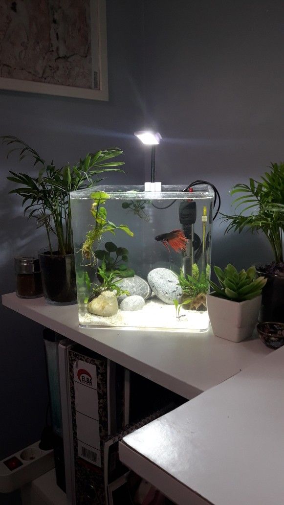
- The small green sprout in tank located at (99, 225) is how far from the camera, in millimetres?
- ~959 millimetres
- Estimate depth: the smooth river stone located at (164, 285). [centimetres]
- ~96.1 centimetres
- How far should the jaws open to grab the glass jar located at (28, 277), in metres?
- ~0.049 metres
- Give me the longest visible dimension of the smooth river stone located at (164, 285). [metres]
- ~0.069 metres
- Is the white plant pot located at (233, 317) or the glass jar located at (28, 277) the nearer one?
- the white plant pot
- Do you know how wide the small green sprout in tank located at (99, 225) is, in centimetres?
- ~7.4 centimetres
